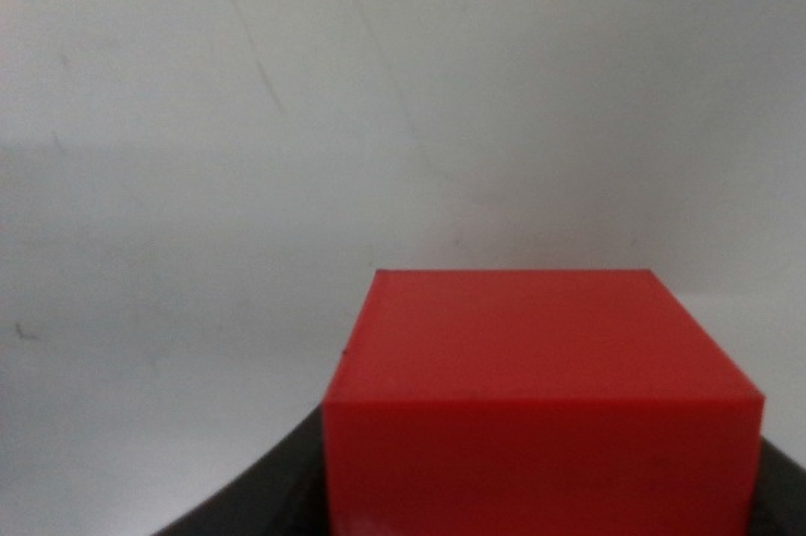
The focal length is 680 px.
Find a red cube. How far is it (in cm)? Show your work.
Location: (544, 410)
Edge pixels: (324, 403), (761, 403)
Size in pixels = 761 - 324 = 437 px
Physical size ≈ 5.3 cm
Depth = focal length × physical size / size in pixels = 680 × 5.3 / 437 = 8.2 cm
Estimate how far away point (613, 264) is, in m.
0.162
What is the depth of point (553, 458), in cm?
8.1
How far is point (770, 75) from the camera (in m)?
0.149
